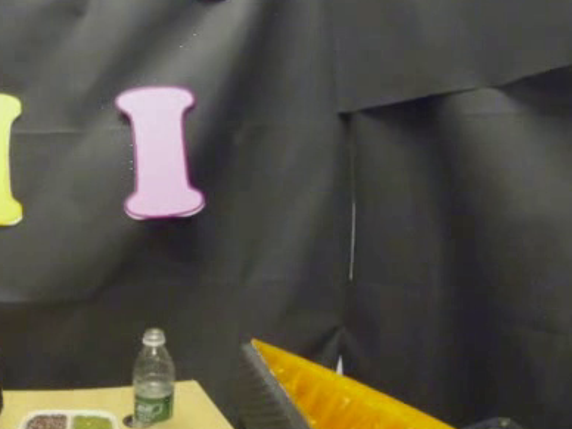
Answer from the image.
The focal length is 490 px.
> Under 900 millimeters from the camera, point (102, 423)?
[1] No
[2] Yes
2
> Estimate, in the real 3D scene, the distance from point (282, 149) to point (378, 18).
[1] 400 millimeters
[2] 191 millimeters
1
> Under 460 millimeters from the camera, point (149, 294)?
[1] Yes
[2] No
2
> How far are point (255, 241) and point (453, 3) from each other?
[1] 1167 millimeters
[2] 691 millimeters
2
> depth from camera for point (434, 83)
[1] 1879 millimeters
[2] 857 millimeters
2
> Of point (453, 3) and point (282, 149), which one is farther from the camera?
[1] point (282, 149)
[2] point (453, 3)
1
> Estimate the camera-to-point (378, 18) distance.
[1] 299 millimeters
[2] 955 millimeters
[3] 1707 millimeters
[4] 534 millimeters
2
